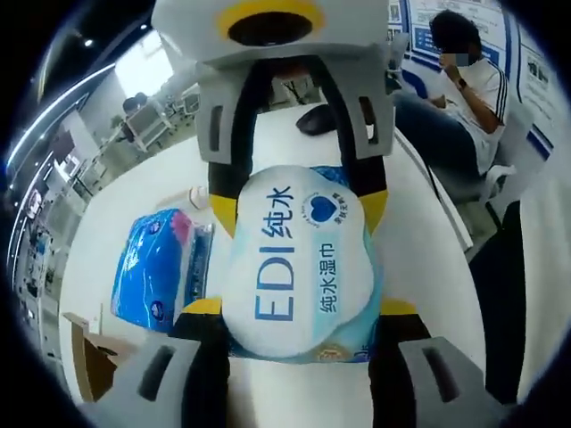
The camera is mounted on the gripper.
If you measured from the camera, how much farther would point <138, 177> be than point <347, 160> in millimeters? 290 millimeters
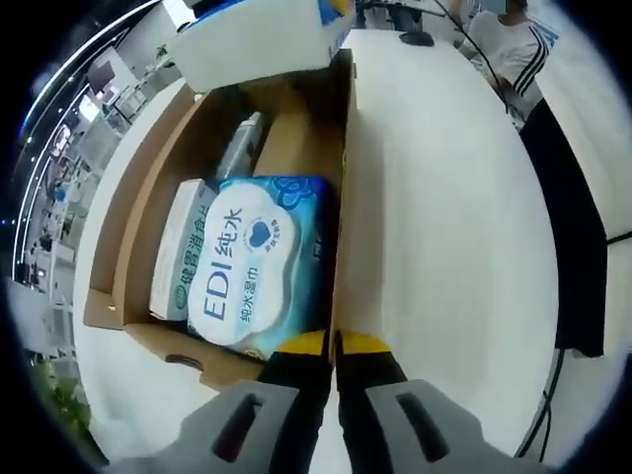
If you measured from the camera, how much farther would point <416, 148> be than point <454, 318> in millimeters? 56 millimeters
